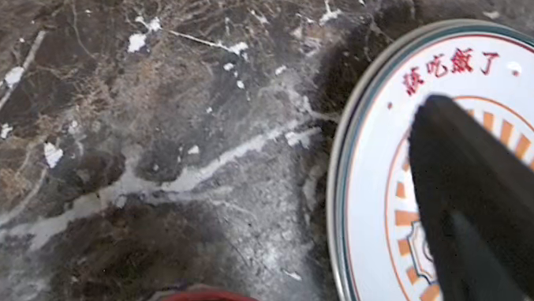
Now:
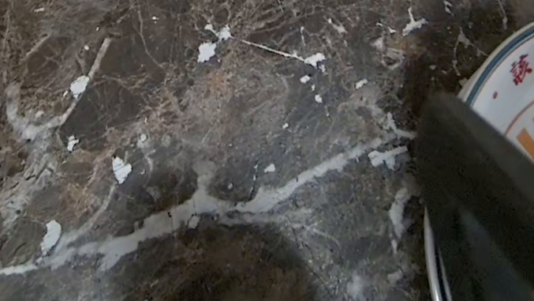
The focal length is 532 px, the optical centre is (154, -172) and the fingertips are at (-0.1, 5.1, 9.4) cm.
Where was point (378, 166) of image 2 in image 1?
[294, 146]
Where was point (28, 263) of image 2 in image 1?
out of view
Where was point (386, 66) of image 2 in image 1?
[304, 54]
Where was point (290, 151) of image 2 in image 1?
[213, 133]
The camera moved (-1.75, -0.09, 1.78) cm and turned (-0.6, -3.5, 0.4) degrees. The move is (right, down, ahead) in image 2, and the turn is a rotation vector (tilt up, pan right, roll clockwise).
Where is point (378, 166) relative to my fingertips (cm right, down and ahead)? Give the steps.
In image 1: (294, 146)
Lens distortion: small
Without the rotation = (294, 146) rotated by (0.6, 3.5, -0.4) degrees = (331, 143)
Shift in x = 331 − 378 = -47 px
Pixels from centre = 331 − 154 = 177 px
Depth = (focal length × move right − pixels from centre × move ahead) ÷ shift = (532 × (-1.75) − 177 × 1.78) ÷ (-47) = (-931 − 315.06) ÷ (-47) = -1246.06 ÷ (-47) = 26.5 cm
Right of the camera ≈ 11.2 cm
Down from the camera ≈ 15.7 cm
From the fingertips = (right, down, depth) − fingertips = (11.2, 15.7, 26.5) − (-0.1, 5.1, 9.4) = (11.3, 10.6, 17.1) cm
If I closed now, would that point be between the fingertips? no
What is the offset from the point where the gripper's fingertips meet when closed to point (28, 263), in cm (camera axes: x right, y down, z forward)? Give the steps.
In image 1: out of view, so can't triangulate
Depth by eye ≈ 23.3 cm
Right of the camera ≈ -5.6 cm
Down from the camera ≈ 17.8 cm
From the fingertips = (right, down, depth) − fingertips = (-5.6, 17.8, 23.3) − (-0.1, 5.1, 9.4) = (-5.5, 12.7, 13.9) cm
If I closed now, would that point be between the fingertips? no
